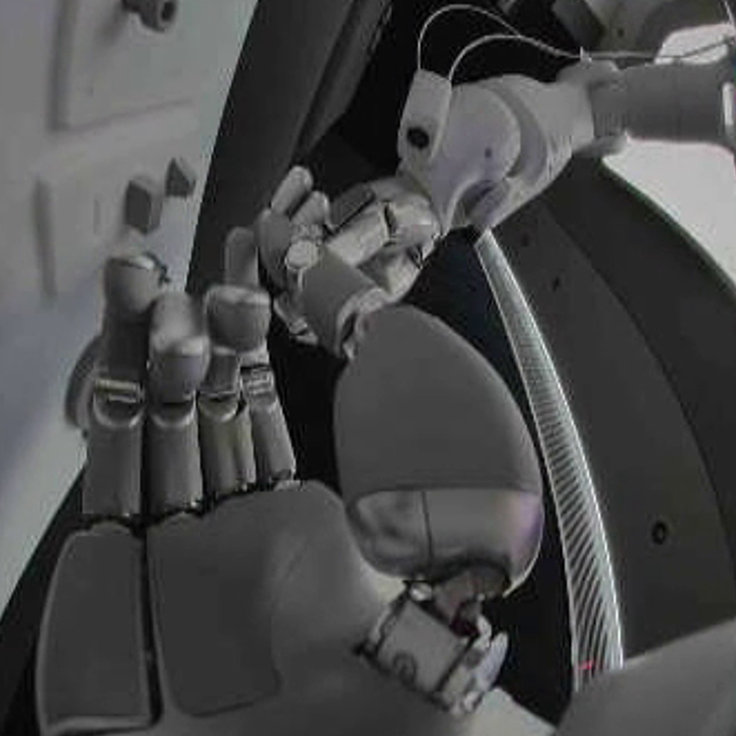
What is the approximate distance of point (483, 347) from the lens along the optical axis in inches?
72.36

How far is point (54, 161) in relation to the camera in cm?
5.3

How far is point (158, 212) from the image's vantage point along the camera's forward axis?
0.120m

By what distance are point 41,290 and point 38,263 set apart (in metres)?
0.012

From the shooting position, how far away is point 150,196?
0.108 meters

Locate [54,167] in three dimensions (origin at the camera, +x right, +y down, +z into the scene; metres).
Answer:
(-0.108, -0.054, 0.054)

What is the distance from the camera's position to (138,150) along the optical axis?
3.87 inches

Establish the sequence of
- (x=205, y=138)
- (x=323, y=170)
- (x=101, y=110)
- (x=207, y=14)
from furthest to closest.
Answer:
(x=323, y=170) → (x=205, y=138) → (x=207, y=14) → (x=101, y=110)

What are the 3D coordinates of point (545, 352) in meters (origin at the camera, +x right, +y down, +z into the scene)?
(1.198, -0.046, 1.867)

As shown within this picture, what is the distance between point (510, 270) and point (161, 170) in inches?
101.97

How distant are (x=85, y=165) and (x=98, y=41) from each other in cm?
4.3

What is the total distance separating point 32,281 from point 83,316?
5.2 cm

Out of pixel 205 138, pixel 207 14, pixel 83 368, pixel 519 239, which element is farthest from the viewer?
pixel 519 239

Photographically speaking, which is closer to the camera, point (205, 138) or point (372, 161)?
point (205, 138)

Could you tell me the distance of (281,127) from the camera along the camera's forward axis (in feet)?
1.267

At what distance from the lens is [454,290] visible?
1972 mm

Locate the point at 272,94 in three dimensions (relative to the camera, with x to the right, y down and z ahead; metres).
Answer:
(-0.102, -0.258, 0.276)

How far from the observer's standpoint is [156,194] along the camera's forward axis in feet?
0.363

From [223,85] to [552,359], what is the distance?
212.9 centimetres

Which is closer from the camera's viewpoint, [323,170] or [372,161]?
[323,170]

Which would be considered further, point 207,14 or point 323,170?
point 323,170

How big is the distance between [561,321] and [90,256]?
224.2 cm

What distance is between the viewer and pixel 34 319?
7.4cm
